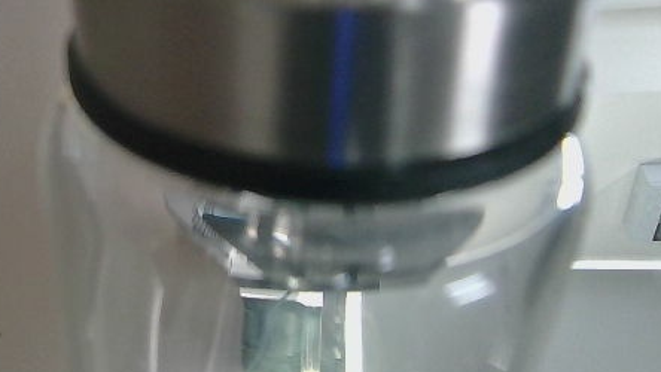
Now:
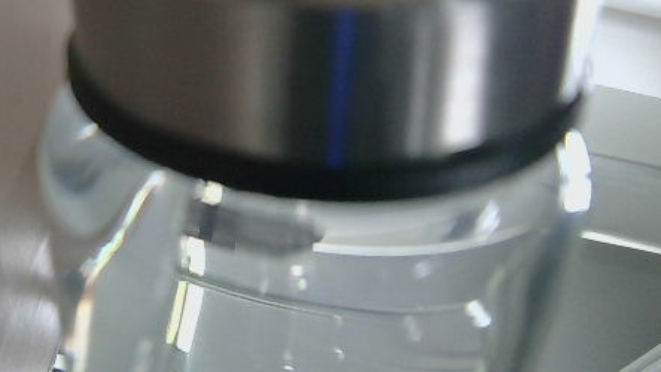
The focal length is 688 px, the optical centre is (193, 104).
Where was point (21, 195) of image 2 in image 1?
hidden
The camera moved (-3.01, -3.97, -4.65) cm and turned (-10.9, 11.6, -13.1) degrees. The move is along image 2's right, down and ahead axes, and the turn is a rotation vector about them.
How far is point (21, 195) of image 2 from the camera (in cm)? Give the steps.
Same point in image 1: hidden, so can't triangulate
Depth by eye ≈ 70.0 cm
